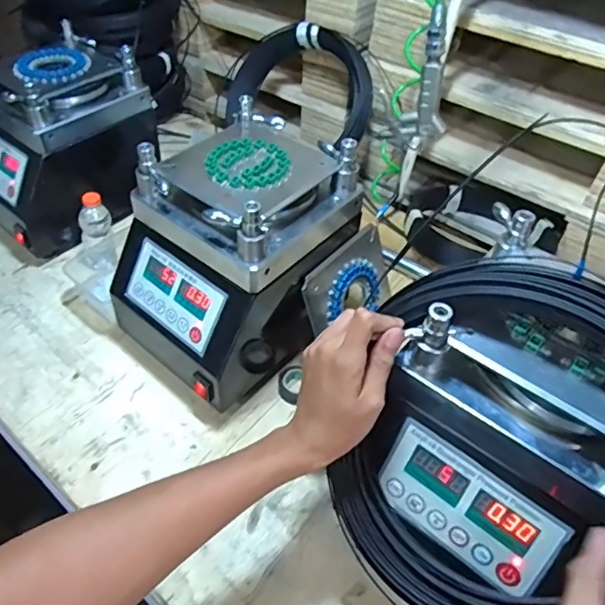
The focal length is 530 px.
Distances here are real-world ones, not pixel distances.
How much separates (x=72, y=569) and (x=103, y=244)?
0.591 meters

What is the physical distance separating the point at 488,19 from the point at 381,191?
0.384 m

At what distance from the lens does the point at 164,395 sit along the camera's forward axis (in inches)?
28.04

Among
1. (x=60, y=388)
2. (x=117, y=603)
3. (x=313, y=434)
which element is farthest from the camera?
(x=60, y=388)

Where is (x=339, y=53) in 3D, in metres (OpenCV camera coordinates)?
(0.071, -0.488, 1.000)

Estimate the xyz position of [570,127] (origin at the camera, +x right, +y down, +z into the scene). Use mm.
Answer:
(424, -279, 847)

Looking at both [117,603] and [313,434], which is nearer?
[117,603]

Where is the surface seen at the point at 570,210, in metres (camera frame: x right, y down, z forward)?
(0.454, -0.158, 0.918)

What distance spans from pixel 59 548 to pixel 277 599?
29.6 cm

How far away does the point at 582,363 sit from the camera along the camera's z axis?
450mm

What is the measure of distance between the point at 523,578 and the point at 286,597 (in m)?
0.237

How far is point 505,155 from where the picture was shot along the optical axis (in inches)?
36.89

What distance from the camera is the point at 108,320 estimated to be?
0.821 metres

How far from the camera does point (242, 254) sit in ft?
1.887

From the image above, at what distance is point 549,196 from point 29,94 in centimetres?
85.7

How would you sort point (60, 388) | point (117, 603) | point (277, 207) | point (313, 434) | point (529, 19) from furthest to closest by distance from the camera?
point (529, 19) > point (60, 388) > point (277, 207) > point (313, 434) > point (117, 603)

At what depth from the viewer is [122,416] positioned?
692 millimetres

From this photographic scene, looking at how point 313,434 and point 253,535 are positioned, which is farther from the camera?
point 253,535

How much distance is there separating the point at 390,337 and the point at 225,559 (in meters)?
0.328

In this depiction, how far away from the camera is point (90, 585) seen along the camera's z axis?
350 millimetres

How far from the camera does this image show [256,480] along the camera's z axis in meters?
0.440

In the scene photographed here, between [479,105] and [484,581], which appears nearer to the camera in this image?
[484,581]

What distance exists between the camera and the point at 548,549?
461mm
